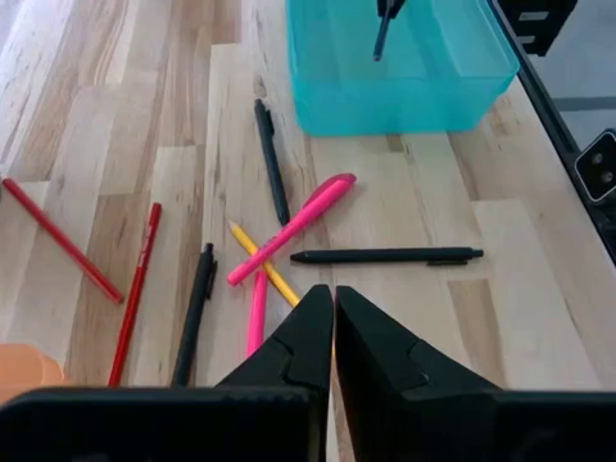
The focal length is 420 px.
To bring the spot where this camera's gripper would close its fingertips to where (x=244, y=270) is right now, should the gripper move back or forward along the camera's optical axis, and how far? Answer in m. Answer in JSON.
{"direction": "forward", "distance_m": 0.188}

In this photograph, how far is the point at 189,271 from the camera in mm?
309

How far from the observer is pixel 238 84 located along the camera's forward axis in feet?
1.362

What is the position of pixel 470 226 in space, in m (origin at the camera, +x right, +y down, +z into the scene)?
(0.130, -0.004, 0.335)

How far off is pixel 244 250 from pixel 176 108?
17.1cm

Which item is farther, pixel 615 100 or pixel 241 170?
pixel 615 100

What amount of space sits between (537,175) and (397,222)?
5.44 inches

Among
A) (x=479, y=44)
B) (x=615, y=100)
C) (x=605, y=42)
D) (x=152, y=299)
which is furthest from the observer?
(x=605, y=42)

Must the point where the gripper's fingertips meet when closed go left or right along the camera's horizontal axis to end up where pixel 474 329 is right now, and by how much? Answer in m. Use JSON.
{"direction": "right", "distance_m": 0.109}

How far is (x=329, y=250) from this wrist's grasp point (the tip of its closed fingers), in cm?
20.5

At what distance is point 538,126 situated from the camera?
39.4 centimetres

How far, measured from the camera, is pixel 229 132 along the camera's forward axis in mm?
381

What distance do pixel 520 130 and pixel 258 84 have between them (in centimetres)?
25.5

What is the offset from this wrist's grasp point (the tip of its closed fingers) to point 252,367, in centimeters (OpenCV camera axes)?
(-1.7, 0.1, -4.5)

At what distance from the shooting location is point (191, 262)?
1.028 feet

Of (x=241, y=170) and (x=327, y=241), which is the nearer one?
(x=327, y=241)

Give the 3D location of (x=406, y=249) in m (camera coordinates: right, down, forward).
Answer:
(0.074, 0.014, 0.314)

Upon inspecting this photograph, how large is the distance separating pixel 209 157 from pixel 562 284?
11.86 inches

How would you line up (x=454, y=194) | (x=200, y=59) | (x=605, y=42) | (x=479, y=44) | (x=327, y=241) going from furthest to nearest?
(x=605, y=42) > (x=200, y=59) > (x=479, y=44) > (x=454, y=194) > (x=327, y=241)

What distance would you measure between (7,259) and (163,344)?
0.145 metres

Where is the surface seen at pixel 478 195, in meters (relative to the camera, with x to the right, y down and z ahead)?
(0.143, -0.030, 0.351)

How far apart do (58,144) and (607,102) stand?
197.4cm

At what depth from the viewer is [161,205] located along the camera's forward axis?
33.7 cm

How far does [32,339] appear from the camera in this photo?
0.280 meters

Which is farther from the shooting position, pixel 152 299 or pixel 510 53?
pixel 510 53

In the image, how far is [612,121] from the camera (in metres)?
1.613

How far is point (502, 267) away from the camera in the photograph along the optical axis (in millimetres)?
317
